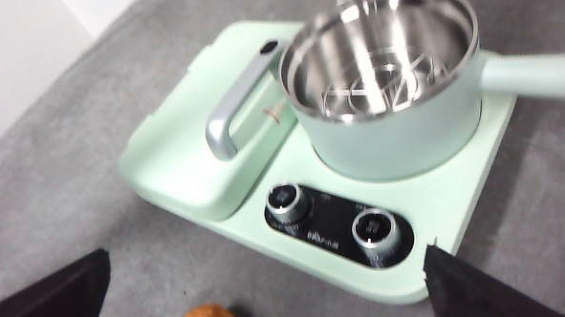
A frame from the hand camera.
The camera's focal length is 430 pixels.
Input: What's the approach-axis offset to the chrome handle seen at (219,140) from the fingertips?
Output: ~27.1 centimetres
